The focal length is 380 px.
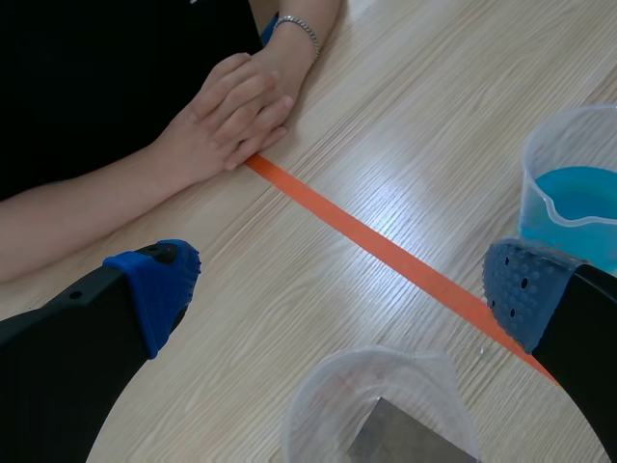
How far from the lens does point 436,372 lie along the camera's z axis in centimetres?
19.2

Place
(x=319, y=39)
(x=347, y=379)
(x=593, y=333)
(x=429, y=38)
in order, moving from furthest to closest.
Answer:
(x=319, y=39) → (x=429, y=38) → (x=347, y=379) → (x=593, y=333)

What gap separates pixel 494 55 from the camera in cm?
41.1

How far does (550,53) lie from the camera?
389 millimetres

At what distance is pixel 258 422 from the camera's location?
286 millimetres

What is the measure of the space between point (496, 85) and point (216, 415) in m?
0.410

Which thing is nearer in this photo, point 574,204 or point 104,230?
point 574,204

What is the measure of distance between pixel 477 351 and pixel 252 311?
18.4cm

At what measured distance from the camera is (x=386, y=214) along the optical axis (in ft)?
1.138

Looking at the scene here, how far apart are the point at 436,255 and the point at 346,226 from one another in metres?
0.085

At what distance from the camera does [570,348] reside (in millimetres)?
81

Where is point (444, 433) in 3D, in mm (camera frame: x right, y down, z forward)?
(86, 126, 243)

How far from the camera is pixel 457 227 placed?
320mm

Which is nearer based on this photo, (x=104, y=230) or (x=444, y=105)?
(x=444, y=105)

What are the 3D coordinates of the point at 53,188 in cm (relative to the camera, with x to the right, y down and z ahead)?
(-28.7, -5.6, 41.7)

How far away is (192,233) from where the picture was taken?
0.405 meters

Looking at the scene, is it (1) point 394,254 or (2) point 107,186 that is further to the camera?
(2) point 107,186

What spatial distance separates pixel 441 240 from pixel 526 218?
6.9 cm

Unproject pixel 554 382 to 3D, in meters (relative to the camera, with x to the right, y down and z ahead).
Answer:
(0.158, 0.093, 0.243)

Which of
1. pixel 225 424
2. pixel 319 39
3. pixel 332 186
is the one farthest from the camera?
pixel 319 39

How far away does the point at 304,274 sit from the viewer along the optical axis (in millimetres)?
340

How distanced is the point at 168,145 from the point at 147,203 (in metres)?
0.069

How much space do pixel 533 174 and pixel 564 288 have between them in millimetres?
232
